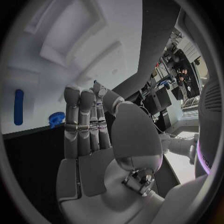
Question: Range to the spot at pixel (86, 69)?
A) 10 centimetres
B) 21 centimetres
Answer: A)

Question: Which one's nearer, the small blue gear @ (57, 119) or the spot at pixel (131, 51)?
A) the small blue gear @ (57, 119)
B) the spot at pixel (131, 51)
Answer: B)

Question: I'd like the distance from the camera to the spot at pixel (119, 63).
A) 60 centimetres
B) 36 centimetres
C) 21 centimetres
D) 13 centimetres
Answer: D)

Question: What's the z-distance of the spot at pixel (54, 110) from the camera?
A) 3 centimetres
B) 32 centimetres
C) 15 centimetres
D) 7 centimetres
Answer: C)

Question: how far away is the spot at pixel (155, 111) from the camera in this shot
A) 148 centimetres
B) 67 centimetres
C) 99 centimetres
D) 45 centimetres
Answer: C)

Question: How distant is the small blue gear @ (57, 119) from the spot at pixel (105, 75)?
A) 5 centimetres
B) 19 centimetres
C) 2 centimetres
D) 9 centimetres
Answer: B)

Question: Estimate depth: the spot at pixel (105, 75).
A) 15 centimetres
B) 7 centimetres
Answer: A)

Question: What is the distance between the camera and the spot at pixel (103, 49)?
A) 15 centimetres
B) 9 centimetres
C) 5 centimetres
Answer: B)

